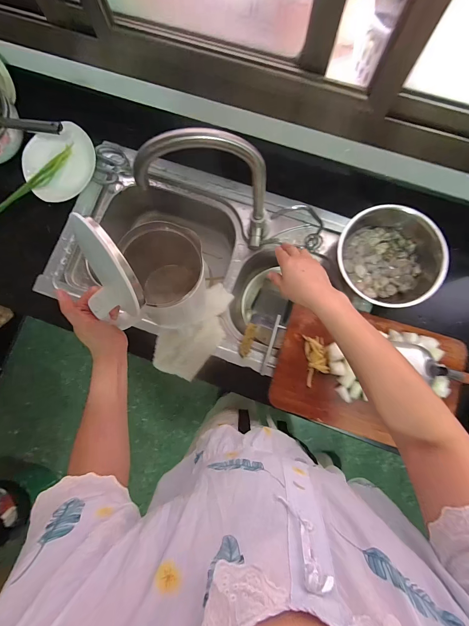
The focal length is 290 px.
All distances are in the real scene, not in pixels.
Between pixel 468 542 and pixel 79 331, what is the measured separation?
1.585 ft

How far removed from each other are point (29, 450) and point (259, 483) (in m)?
1.620

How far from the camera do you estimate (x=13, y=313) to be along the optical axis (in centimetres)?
145.0

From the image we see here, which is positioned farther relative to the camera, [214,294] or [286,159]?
[286,159]

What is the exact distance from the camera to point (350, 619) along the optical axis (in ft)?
0.605

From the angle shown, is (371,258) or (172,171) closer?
(371,258)

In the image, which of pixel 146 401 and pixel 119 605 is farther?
pixel 146 401

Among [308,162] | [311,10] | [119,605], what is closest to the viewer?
[119,605]

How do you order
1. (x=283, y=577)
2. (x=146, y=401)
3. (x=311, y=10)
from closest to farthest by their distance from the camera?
(x=283, y=577) < (x=311, y=10) < (x=146, y=401)

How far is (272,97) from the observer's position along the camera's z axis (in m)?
0.737

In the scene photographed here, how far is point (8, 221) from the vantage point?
1.310 m

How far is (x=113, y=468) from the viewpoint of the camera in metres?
0.405

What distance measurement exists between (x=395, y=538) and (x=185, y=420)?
124.5 centimetres

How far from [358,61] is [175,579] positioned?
0.780m

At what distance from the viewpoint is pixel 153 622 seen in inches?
6.87

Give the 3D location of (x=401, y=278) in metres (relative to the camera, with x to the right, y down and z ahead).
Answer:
(0.400, -0.081, 0.687)

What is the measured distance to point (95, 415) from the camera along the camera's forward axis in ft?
1.372

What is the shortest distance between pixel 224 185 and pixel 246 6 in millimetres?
352

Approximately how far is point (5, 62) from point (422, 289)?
114.9 centimetres

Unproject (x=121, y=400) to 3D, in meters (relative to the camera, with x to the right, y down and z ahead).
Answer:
(-0.176, 0.136, 0.444)

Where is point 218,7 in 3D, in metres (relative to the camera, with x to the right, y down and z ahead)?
(-0.024, -0.470, 0.442)

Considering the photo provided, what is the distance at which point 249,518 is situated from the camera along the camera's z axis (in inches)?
9.71

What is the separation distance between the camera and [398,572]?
225 mm
